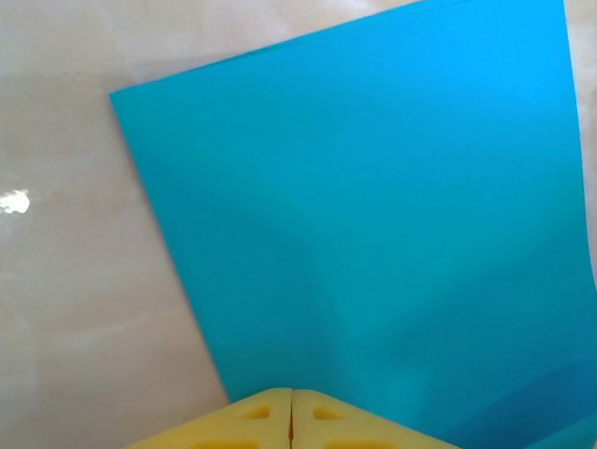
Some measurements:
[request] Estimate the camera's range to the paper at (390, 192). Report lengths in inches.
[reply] 3.7 inches from the camera.
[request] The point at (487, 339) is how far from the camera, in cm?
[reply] Approximately 11.1 centimeters.
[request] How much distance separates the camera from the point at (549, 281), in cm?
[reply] The camera is 11.6 centimeters from the point at (549, 281).
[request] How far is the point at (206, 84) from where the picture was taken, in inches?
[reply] I'd say 3.1 inches.
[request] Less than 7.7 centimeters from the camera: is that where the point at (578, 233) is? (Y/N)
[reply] N
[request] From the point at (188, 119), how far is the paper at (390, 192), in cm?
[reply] Somewhere around 4.2 centimeters.
